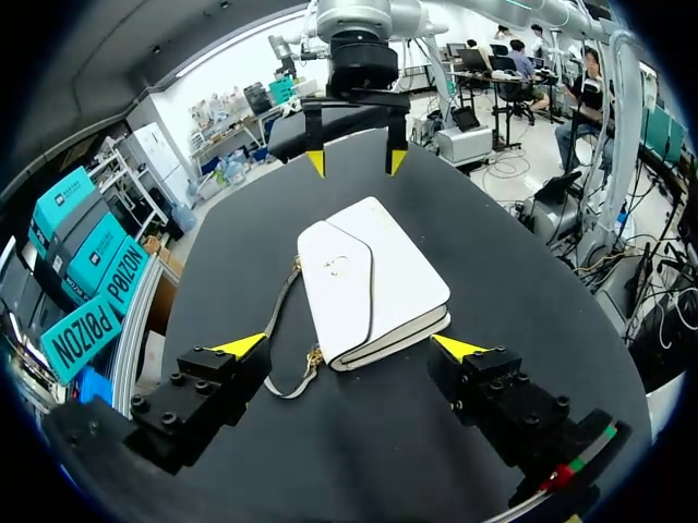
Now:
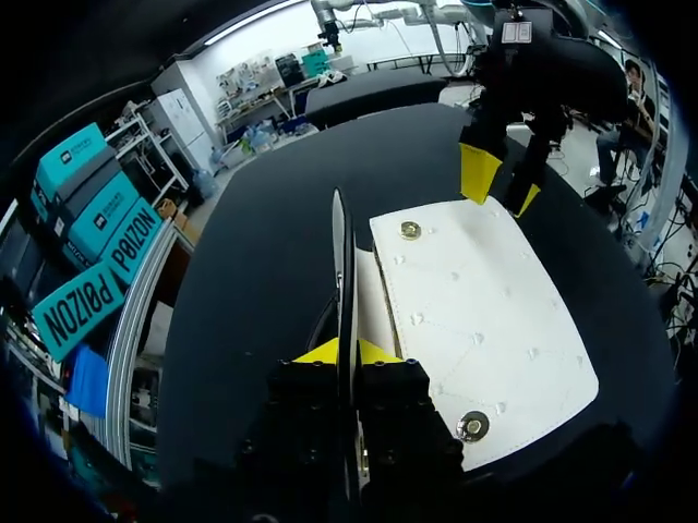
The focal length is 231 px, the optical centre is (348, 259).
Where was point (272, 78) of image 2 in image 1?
[241, 108]
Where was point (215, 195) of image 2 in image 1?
[194, 228]
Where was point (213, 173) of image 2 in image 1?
[190, 206]
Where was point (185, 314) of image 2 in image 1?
[177, 330]
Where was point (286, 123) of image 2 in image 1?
[257, 152]
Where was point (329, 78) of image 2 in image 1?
[292, 108]
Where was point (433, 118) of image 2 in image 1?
[371, 146]
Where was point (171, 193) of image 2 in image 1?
[152, 228]
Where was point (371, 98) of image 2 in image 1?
[325, 128]
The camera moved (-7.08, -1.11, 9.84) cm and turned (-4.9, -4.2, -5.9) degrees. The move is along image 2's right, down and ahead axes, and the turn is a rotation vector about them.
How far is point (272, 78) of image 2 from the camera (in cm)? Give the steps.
In image 1: (241, 108)
Lens distortion: too large to triangulate
Depth by eye ~ 316.1 cm
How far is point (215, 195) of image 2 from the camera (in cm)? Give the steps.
In image 1: (194, 228)
Lens distortion: too large to triangulate
Depth by eye ~ 289.4 cm
